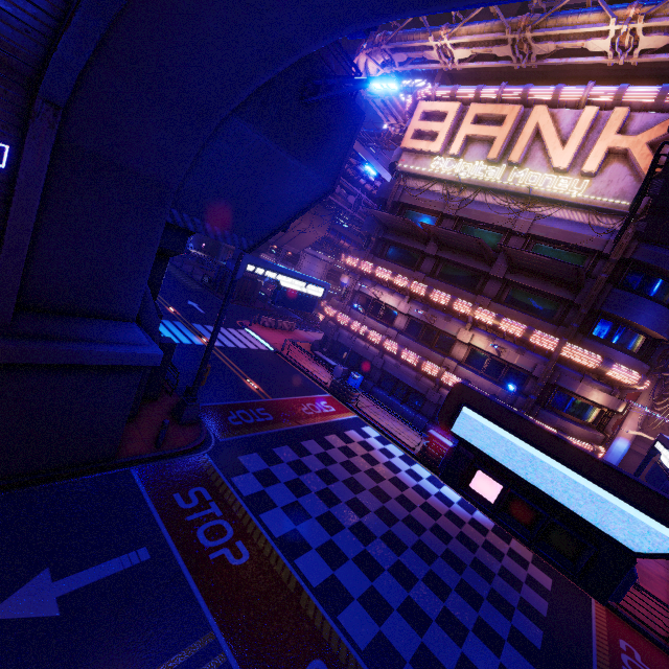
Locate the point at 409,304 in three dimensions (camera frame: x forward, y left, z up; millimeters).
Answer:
(25156, -5621, 2240)

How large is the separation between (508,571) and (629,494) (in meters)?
12.3

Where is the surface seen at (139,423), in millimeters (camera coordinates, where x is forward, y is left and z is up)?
(12477, 7271, -3334)

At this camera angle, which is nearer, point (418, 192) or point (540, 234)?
point (540, 234)

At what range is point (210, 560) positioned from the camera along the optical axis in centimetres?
893

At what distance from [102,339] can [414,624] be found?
38.6 feet

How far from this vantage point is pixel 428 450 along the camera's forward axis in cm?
1928

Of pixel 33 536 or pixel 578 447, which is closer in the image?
pixel 578 447

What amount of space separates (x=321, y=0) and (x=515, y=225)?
778 inches

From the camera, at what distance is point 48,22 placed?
17.5 ft

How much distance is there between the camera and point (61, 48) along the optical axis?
5480mm

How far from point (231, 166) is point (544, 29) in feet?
64.3

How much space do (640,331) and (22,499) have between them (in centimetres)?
2708

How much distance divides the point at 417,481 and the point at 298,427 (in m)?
6.78

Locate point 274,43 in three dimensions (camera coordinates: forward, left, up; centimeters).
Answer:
(600, 108, 523)

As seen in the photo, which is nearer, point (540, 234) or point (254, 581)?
point (254, 581)

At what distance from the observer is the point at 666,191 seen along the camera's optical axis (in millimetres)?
12664

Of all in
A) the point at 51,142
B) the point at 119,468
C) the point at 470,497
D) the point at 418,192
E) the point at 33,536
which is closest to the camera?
the point at 470,497

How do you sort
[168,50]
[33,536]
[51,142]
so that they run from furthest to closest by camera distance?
[33,536], [51,142], [168,50]

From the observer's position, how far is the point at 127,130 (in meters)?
7.26

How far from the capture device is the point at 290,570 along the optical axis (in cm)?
963

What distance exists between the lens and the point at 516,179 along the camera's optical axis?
20.6 metres

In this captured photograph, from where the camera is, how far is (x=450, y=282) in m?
24.1
